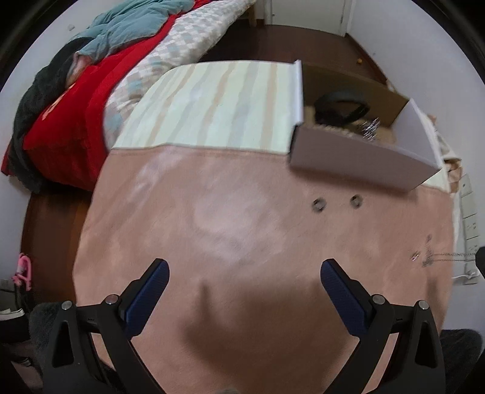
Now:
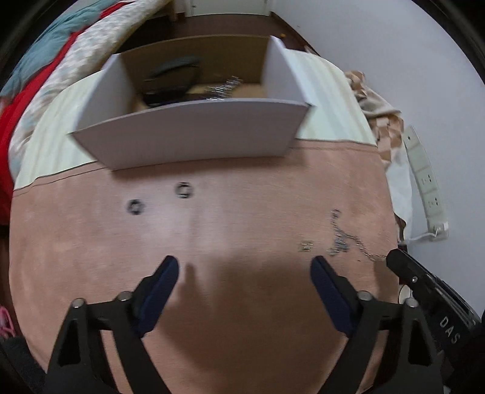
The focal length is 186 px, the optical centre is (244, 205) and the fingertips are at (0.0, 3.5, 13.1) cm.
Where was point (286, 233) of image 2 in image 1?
[406, 246]
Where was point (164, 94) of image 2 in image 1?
[330, 115]
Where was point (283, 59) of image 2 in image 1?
[420, 122]
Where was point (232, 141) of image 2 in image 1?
[393, 177]
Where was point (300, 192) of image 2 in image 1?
[413, 219]
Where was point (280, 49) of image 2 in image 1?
[417, 112]
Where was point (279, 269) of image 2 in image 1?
[400, 269]
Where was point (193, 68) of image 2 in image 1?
[360, 106]
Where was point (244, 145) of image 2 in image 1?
[396, 180]
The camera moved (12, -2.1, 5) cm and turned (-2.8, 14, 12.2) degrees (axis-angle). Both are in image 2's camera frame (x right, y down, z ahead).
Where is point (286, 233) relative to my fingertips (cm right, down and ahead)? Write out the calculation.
Match in image 1: (406, 246)
Lens distortion: too large to triangulate
Depth by eye ~ 14.7 cm
Right of the camera ~ 3.5 cm
Down from the camera ~ 2.3 cm
From the fingertips = (right, down, depth) - fingertips = (3.5, 2.3, 14.7) - (0.0, 3.5, 13.1) = (3.5, -1.2, 1.6) cm
Between the fingers? no
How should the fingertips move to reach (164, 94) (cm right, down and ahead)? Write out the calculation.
Match in image 1: (330, 115)
Lens distortion: too large to triangulate
Depth by eye ~ 15.1 cm
Right of the camera ~ -8.1 cm
Down from the camera ~ -11.3 cm
From the fingertips = (right, down, depth) - fingertips = (-8.1, -11.3, 15.1) - (0.0, 3.5, 13.1) = (-8.1, -14.8, 2.0) cm
Between the fingers? no
